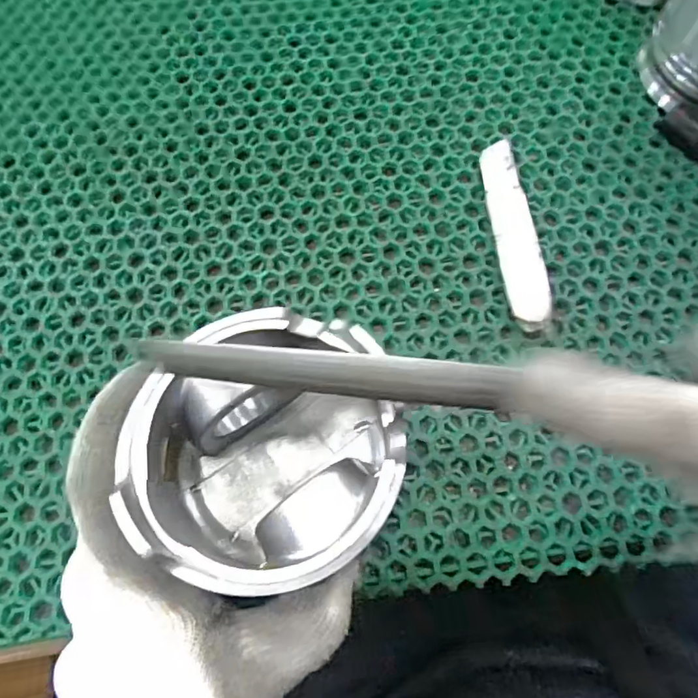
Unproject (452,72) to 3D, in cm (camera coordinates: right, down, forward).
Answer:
(6.3, -16.8, 30.6)

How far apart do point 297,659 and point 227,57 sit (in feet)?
1.066

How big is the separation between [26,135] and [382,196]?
213mm

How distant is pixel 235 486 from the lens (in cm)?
20.9

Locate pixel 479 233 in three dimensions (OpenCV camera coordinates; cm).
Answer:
(7.0, -6.2, 27.1)

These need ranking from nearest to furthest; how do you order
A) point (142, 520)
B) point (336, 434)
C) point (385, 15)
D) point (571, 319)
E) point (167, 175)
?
1. point (142, 520)
2. point (336, 434)
3. point (571, 319)
4. point (167, 175)
5. point (385, 15)

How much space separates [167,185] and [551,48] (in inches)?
9.73

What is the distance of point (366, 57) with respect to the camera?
0.310m

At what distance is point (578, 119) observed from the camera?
29.3 cm

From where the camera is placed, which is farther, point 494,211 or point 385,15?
point 385,15

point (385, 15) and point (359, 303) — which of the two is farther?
point (385, 15)

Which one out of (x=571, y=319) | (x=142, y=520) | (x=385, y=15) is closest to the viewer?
(x=142, y=520)

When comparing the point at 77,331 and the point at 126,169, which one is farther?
the point at 126,169

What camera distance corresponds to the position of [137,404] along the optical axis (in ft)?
0.552

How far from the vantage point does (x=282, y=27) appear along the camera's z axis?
319mm

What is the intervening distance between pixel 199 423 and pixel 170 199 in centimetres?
15.6

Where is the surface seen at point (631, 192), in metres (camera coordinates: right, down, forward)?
(0.156, -0.086, 0.277)

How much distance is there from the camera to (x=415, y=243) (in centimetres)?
27.0

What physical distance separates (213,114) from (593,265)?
0.232m

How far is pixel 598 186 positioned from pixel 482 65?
4.10 inches

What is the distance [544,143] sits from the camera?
0.289 metres

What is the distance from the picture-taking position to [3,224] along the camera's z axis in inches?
10.91

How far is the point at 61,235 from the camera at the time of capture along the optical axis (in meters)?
0.274
